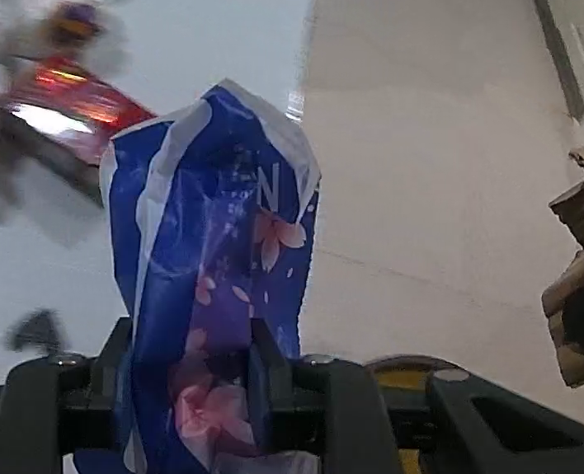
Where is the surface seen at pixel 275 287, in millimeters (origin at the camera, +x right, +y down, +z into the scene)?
(-4, 12, 147)

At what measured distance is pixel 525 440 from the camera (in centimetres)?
8.3

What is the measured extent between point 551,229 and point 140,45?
1424mm

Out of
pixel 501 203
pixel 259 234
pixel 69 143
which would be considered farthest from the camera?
pixel 501 203

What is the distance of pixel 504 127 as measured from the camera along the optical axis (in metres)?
1.733

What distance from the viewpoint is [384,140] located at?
1.539 metres

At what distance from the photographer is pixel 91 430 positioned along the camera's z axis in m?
0.093

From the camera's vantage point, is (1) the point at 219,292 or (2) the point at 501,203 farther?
(2) the point at 501,203

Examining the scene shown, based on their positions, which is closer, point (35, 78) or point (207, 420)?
point (207, 420)

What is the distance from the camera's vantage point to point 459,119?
1.686 m

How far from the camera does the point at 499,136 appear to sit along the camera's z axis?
1700mm

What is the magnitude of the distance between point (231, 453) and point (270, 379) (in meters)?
0.027

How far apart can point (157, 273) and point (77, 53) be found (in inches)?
11.49

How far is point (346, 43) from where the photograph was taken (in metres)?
1.717

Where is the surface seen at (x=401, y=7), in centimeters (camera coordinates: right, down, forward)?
(38.1, -74.9, 192.4)

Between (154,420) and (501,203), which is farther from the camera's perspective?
(501,203)

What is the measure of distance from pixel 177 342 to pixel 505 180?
1605 millimetres

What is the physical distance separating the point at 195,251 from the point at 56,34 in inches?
10.53

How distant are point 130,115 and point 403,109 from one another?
1.401 m

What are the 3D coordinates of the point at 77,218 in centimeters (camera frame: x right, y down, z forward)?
(-11.0, -0.9, 30.4)

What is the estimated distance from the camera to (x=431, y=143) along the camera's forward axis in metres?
1.587

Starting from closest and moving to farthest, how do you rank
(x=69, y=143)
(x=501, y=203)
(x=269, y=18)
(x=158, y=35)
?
1. (x=69, y=143)
2. (x=158, y=35)
3. (x=269, y=18)
4. (x=501, y=203)

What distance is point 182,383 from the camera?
124 mm
